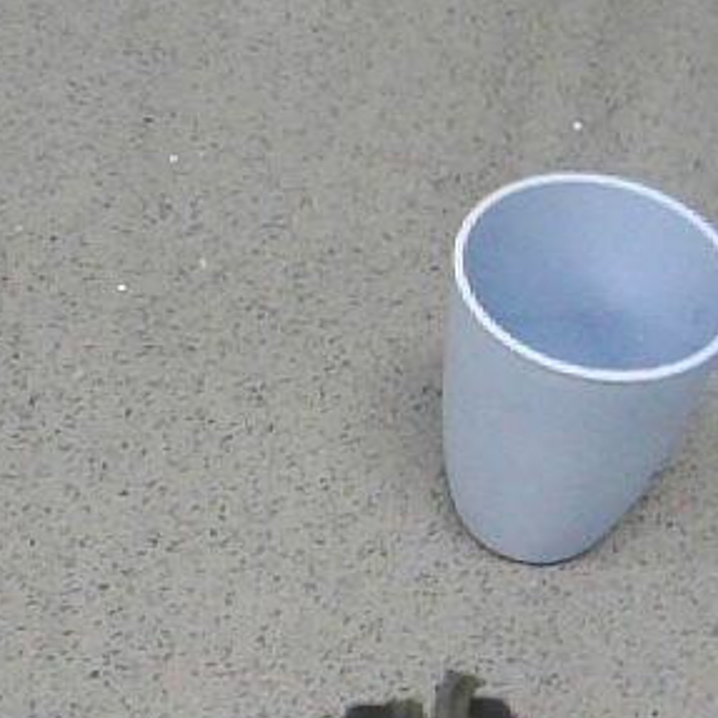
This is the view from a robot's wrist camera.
What is the real-world size of the blue cup @ (x=599, y=303) at its longest (inches)?
Answer: About 4.6 inches.
Judging by the image, how wide do you think the blue cup @ (x=599, y=303) is (inches)?
Answer: About 2.8 inches.
What's the camera depth reading for the blue cup @ (x=599, y=303) (inches)?
Answer: About 14.9 inches.
